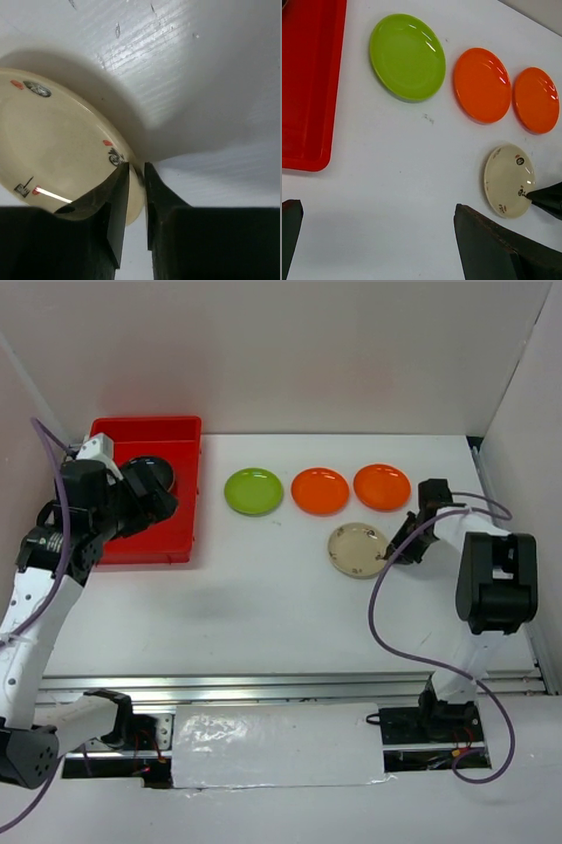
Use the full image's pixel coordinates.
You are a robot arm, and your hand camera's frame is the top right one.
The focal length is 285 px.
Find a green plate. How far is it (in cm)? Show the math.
Position in the image: (407, 56)
Endpoints: (382, 18), (431, 95)
Apparent size = √((431 - 382)² + (95 - 18)²) = 91 px
Real size ≈ 15.0 cm
Distance from the camera = focal length · real size / apparent size = 285 · 15.0 / 91 = 47.0 cm
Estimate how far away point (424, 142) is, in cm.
50.6
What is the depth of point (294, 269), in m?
0.393
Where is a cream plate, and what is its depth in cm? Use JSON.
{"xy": [508, 179], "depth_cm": 59.2}
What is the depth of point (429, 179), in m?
0.505
